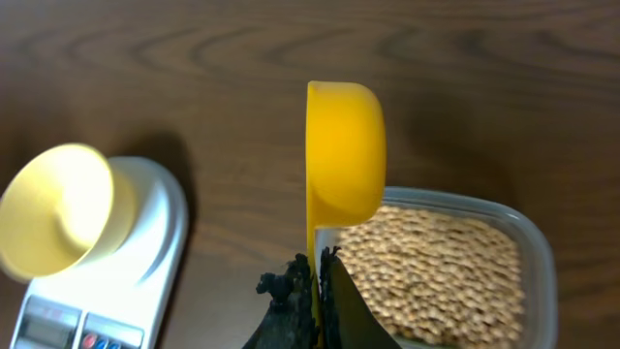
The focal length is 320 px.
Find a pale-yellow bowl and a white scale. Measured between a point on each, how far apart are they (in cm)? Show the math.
Pale-yellow bowl: pixel (68, 205), depth ~ 31.9 cm
White scale: pixel (93, 306), depth ~ 30.6 cm
Difference in the image plane ~ 10.5 cm
Depth difference = 31.9 - 30.6 = 1.3 cm
Total distance = sqrt(difference in the image plane**2 + depth difference**2) = sqrt(10.5**2 + 1.3**2) = 10.6 cm
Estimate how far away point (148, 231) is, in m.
0.303
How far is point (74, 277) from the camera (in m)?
0.312
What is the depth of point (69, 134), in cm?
40.4
